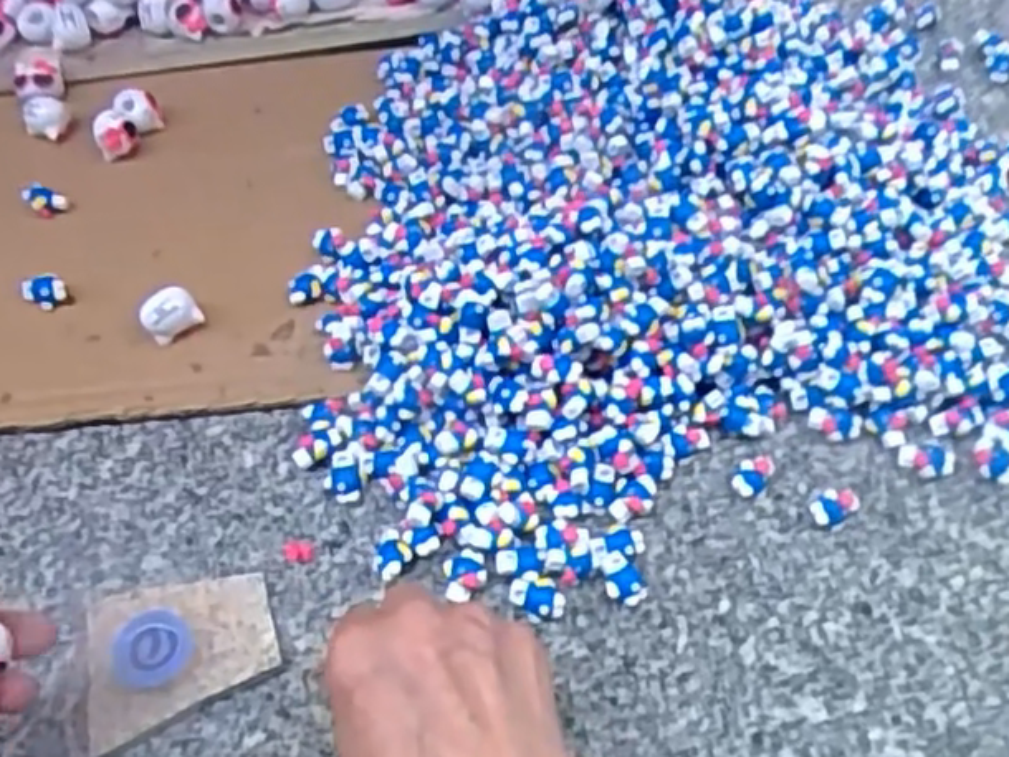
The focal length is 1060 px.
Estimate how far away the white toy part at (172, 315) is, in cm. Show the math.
Edges: (143, 329), (195, 299)
Actual size ≈ 2.9 cm
Size in pixels = √((195 − 143)² + (329 − 299)²) = 60 px
Distance from the camera = focal length × actual size / size in pixels = 1060 × 2.9 / 60 = 51.2 cm
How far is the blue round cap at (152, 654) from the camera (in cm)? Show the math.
Edges: (111, 649), (194, 649)
Actual size ≈ 3.3 cm
Size in pixels = 194 − 111 = 83 px
Distance from the camera = focal length × actual size / size in pixels = 1060 × 3.3 / 83 = 42.1 cm
